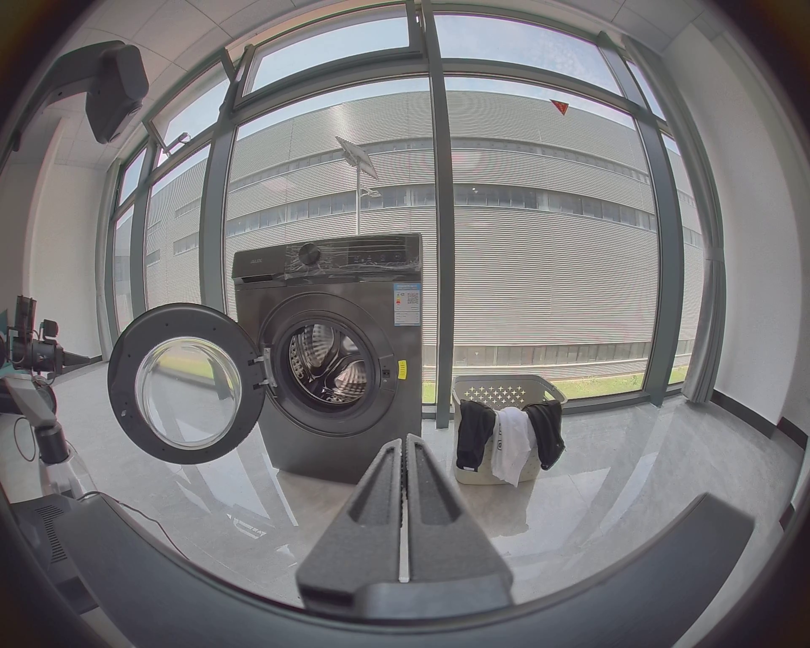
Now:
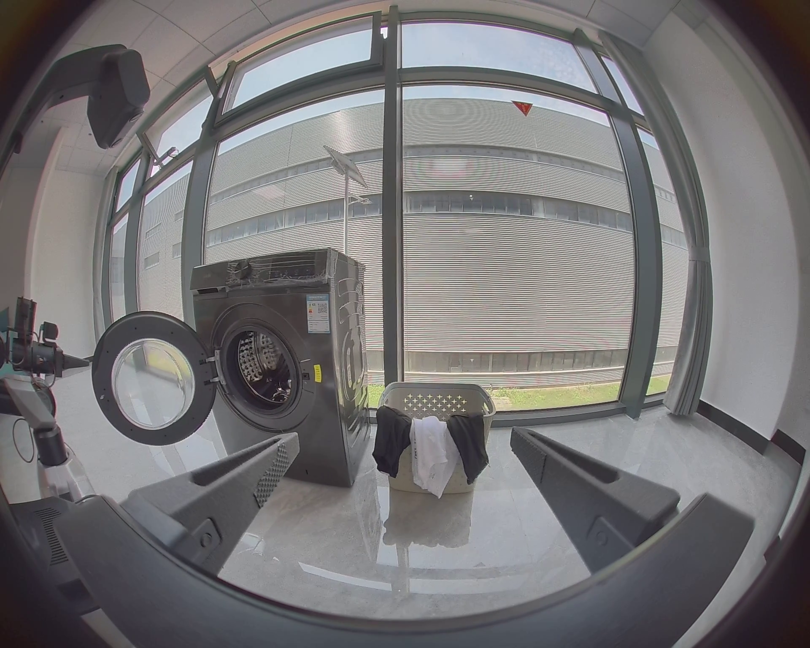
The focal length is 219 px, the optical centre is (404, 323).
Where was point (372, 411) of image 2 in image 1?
[426, 407]
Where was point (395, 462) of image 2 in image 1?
[480, 455]
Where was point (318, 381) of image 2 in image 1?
[402, 378]
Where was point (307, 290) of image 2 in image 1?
[397, 277]
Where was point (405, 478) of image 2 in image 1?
[482, 470]
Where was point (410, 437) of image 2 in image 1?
[495, 429]
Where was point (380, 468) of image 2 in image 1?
[460, 464]
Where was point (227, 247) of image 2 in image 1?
[251, 236]
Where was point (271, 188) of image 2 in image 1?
[304, 173]
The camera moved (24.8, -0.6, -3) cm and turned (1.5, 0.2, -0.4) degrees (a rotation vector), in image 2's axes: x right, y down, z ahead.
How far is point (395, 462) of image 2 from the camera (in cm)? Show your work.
Same point in image 1: (480, 455)
Lens distortion: too large to triangulate
Depth ≈ 57.9 cm
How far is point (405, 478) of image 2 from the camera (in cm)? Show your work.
Same point in image 1: (482, 470)
Lens distortion: too large to triangulate
Depth ≈ 65.3 cm
